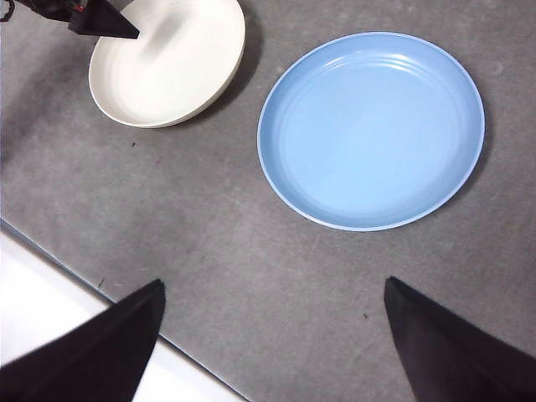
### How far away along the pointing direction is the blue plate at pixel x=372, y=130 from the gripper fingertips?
Roughly 26.0 centimetres

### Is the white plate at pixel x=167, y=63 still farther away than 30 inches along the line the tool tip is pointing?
No

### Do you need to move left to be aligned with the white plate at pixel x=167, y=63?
Yes

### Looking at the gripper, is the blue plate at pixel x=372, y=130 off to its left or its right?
Right

